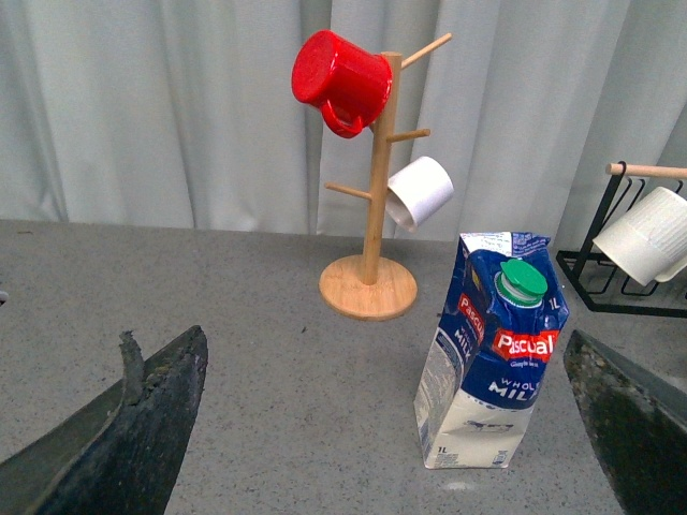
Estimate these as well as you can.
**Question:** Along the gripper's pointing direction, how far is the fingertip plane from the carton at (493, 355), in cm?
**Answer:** 13.5

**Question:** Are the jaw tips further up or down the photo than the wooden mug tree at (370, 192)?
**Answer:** down

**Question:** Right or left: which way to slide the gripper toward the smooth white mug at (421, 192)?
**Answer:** right

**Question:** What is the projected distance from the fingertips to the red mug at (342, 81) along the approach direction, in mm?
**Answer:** 325

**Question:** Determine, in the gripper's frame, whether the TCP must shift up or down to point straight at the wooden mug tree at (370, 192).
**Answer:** down

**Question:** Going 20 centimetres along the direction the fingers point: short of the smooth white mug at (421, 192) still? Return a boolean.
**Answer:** true

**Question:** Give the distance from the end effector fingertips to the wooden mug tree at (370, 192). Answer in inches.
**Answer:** 16.0

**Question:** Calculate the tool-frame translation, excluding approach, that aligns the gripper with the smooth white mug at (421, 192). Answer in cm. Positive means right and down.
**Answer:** +8.1, +10.8

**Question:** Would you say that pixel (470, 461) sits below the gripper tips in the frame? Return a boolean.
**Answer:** true

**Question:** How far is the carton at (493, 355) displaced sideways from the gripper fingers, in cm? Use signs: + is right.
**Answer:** +8.9

